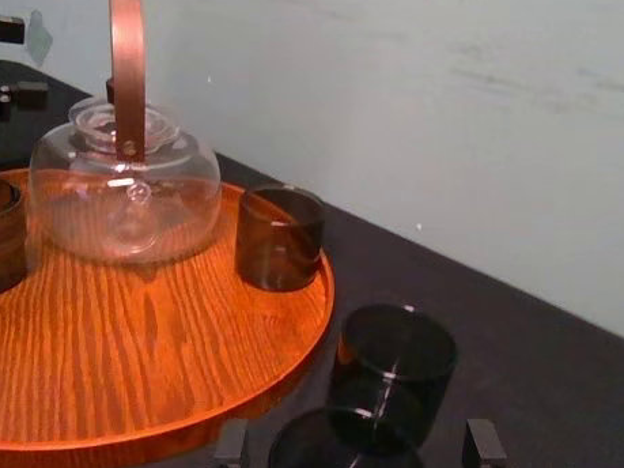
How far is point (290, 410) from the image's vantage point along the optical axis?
305 millimetres

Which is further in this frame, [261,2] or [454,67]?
[261,2]

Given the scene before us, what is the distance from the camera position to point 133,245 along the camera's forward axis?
38.0 centimetres

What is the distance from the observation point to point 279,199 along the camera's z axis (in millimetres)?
427

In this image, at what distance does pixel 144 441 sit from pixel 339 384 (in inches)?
4.01

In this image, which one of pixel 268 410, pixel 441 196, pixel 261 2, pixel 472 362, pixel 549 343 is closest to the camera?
pixel 268 410

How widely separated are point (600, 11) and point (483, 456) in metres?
0.353

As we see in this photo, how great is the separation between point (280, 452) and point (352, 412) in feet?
0.121

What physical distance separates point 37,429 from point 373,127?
373 millimetres

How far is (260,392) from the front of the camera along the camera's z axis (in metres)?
0.288

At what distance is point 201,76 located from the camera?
627mm

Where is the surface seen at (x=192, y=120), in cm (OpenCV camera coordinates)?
(-14.2, -13.4, 65.8)

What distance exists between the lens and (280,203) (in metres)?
0.428

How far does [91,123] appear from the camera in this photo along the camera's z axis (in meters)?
0.395

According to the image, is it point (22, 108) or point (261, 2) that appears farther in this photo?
point (261, 2)

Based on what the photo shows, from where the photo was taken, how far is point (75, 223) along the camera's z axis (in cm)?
37.7

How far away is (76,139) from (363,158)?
10.15 inches

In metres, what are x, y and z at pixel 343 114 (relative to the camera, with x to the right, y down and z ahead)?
(0.031, -0.115, 0.531)

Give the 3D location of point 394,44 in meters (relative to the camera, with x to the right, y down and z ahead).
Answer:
(0.073, -0.166, 0.478)

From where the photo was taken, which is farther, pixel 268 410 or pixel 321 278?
pixel 321 278

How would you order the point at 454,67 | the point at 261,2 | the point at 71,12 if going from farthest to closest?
the point at 71,12 > the point at 261,2 > the point at 454,67

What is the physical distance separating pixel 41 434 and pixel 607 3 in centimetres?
44.5

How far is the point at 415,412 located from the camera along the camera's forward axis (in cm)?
27.1
